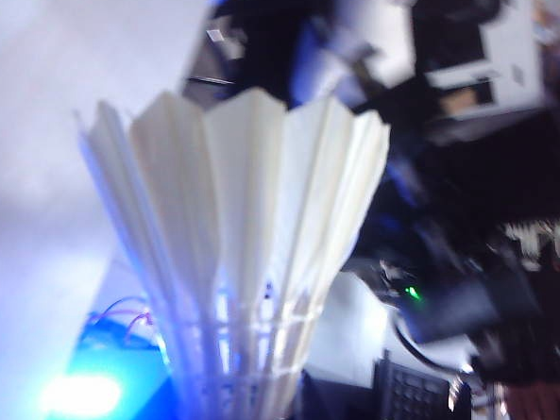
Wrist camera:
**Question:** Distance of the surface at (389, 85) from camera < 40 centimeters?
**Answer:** Yes.

